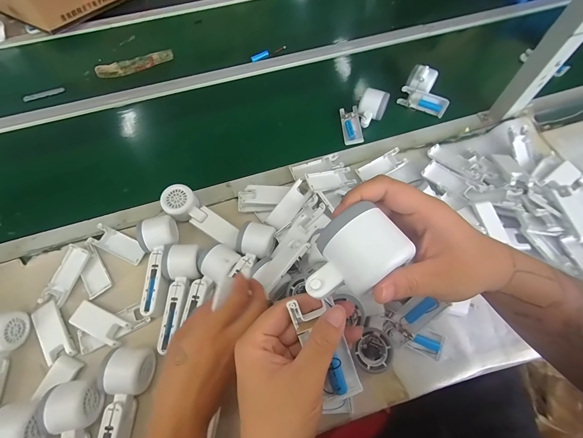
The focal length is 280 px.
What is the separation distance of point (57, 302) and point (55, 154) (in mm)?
335

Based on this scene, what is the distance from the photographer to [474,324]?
433mm

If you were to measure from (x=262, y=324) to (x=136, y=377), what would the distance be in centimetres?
26.9

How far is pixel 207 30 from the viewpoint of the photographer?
0.903 metres

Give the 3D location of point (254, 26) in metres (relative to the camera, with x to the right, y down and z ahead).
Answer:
(-0.126, -0.659, 0.957)

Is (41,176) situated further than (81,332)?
Yes

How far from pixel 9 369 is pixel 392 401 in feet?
1.898

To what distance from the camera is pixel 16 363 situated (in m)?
0.435

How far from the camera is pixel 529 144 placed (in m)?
0.562

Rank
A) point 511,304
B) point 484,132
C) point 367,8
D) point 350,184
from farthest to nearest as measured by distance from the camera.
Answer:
point 367,8
point 484,132
point 350,184
point 511,304

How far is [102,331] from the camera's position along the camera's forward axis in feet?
1.424

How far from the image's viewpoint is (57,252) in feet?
1.645

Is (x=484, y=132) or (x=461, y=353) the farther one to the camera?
(x=484, y=132)

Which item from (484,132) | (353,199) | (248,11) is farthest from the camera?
(248,11)

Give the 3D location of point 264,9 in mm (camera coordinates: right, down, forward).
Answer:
(-91, -701, 935)

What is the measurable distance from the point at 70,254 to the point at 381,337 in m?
0.531

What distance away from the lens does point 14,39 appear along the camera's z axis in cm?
81.0

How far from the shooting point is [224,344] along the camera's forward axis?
29.0 cm

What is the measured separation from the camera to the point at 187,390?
0.269 m

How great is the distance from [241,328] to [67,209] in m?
0.551

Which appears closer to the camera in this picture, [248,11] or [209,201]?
[209,201]

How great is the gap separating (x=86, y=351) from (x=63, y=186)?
0.375m

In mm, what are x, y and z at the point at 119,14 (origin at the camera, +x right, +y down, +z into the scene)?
(-535, -632, 866)
